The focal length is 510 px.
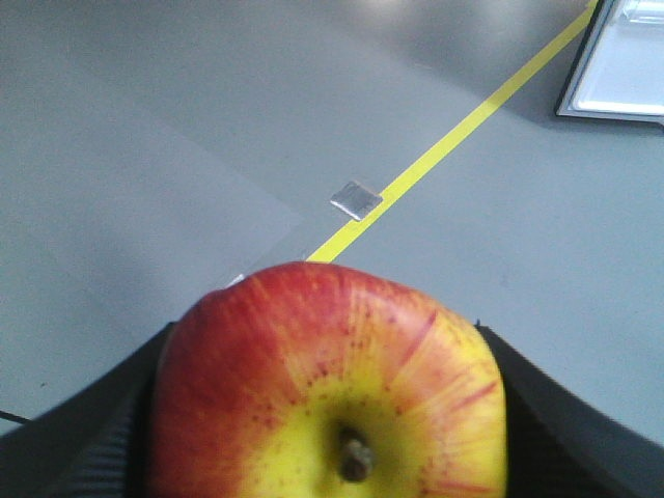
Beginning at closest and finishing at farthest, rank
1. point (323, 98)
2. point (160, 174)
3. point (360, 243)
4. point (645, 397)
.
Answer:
point (645, 397) → point (360, 243) → point (160, 174) → point (323, 98)

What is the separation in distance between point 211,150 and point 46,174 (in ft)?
1.64

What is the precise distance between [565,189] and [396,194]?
1.626 feet

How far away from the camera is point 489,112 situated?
1.75m

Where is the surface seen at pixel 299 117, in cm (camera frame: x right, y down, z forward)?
(-10.8, -38.7, 174.7)

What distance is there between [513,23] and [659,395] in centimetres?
155.6

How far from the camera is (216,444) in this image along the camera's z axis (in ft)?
0.28

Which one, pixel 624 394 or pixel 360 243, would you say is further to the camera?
pixel 360 243

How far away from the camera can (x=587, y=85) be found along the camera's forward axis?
1559 millimetres

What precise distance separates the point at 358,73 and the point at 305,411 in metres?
1.93

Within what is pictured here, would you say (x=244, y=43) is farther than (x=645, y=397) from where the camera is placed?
Yes

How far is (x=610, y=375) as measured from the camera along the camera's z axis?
116.1 centimetres

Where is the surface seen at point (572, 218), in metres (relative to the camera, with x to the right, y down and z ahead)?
(0.674, -0.036, 1.447)

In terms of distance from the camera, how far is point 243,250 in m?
1.39

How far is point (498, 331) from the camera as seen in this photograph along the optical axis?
1227mm

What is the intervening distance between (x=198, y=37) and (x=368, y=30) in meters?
0.69

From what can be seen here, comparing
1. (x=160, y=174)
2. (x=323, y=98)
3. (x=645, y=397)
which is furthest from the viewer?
(x=323, y=98)

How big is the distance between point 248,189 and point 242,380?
58.06 inches

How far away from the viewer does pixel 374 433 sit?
0.09 metres

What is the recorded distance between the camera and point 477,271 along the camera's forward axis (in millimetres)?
1341

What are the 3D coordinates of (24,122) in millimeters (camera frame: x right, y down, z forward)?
(-1033, -366, 1747)

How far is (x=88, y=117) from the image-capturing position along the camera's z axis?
175.8 centimetres

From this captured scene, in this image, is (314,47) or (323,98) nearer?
(323,98)
